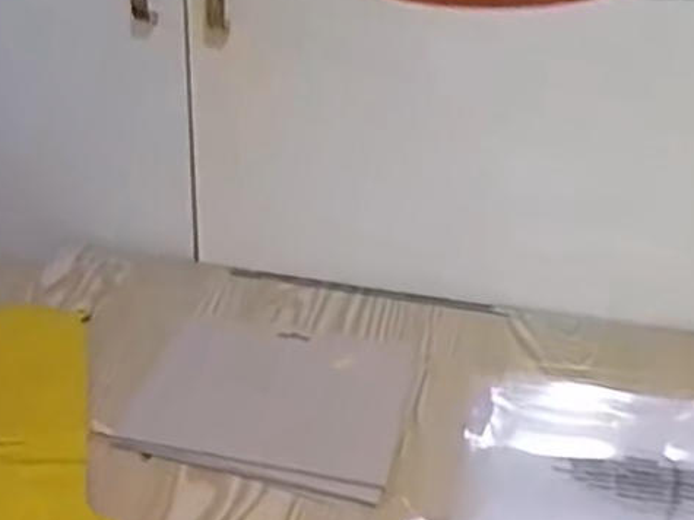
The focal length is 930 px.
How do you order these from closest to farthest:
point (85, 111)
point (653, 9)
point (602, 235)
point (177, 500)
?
point (177, 500), point (653, 9), point (602, 235), point (85, 111)

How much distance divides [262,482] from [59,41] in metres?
1.035

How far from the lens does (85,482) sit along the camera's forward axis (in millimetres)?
606

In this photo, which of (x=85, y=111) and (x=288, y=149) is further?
(x=85, y=111)

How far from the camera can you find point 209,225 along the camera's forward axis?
0.864 meters

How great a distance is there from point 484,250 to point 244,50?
282mm

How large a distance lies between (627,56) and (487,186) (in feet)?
0.504

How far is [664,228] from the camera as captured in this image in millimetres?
817

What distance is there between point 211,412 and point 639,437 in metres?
0.305

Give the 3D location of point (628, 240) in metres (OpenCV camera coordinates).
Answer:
(0.235, -0.014, 0.833)

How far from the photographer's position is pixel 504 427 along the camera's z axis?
26.82 inches

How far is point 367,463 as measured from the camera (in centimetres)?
64.4

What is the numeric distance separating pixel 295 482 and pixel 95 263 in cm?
34.4

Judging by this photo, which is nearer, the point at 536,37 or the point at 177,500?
the point at 177,500

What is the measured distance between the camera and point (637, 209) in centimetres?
82.3

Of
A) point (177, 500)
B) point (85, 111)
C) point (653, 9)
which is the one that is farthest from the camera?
point (85, 111)

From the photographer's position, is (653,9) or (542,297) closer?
(653,9)

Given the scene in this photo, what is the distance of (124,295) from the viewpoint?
0.817 meters

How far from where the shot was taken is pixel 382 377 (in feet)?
2.396

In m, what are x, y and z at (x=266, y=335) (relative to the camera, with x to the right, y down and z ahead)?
(-0.068, 0.063, 0.770)

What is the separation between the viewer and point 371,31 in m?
0.807

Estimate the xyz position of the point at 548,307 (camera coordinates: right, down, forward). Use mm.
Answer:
(178, 45, 871)

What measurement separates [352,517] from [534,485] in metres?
0.124
